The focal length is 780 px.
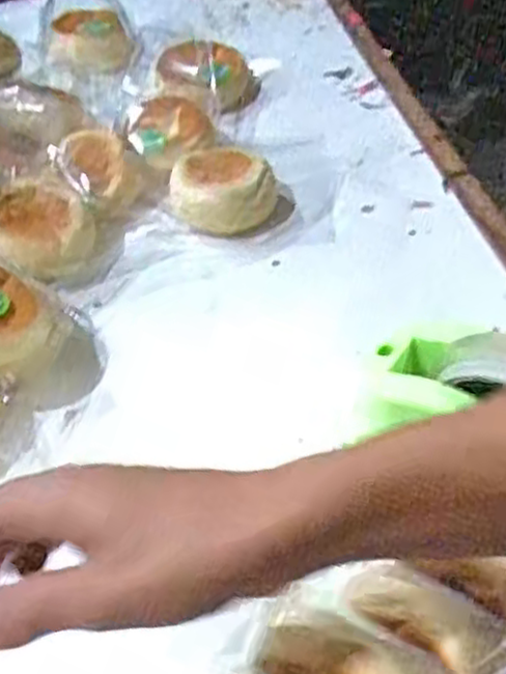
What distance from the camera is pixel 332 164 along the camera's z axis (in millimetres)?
740

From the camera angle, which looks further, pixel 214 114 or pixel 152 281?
pixel 214 114

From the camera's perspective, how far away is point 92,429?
0.542m

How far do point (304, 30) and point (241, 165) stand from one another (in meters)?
0.311

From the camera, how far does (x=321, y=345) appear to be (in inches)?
23.42

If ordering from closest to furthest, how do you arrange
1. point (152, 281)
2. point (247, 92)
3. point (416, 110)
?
point (152, 281), point (416, 110), point (247, 92)

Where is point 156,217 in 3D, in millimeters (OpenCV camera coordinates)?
(-81, -100, 668)

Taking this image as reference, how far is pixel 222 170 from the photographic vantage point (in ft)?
2.203

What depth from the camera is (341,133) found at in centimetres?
77.7

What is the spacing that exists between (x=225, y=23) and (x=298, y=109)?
0.229 m

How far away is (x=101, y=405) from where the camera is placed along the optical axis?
1.827 ft

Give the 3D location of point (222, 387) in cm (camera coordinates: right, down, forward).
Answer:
(-2.2, 3.7, 57.1)

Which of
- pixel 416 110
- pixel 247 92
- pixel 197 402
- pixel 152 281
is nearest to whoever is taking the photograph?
pixel 197 402

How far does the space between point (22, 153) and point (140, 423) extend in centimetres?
30.0

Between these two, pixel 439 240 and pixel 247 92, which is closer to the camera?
pixel 439 240

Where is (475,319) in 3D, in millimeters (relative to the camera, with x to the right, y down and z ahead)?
(167, -13, 585)

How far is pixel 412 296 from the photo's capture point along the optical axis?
618mm

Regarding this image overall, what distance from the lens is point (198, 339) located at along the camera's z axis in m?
0.602

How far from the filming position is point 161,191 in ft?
2.218

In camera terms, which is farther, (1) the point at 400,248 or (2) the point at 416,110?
(2) the point at 416,110

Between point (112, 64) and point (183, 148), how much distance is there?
0.784 ft

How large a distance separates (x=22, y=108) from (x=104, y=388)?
31.8 centimetres

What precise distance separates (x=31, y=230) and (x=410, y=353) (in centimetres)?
35.1
